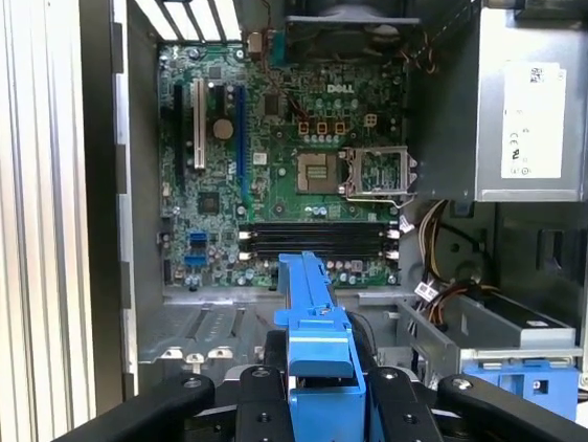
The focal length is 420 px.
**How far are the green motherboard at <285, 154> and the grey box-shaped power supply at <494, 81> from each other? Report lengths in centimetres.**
20.2 cm

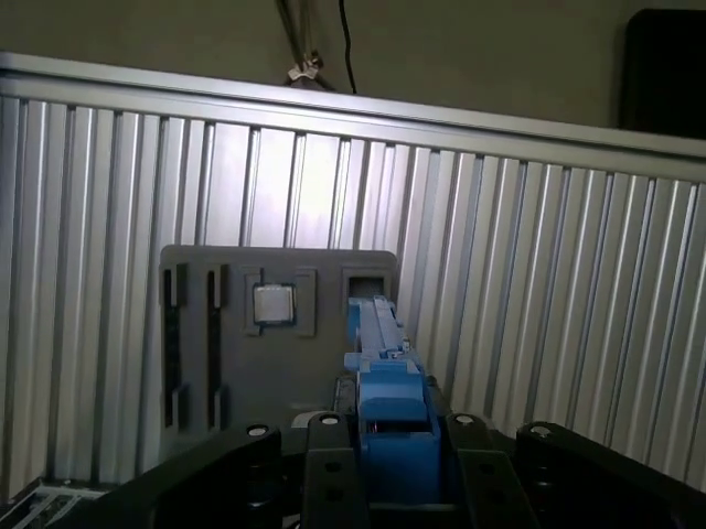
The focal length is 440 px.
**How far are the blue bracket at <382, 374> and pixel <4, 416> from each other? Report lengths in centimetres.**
42.6 cm

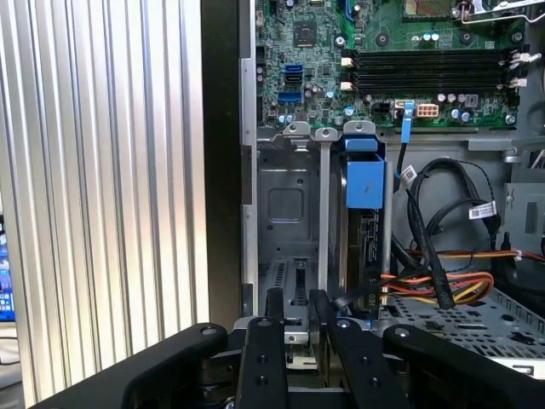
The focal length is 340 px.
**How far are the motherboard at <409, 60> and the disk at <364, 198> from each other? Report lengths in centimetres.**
19.1 cm

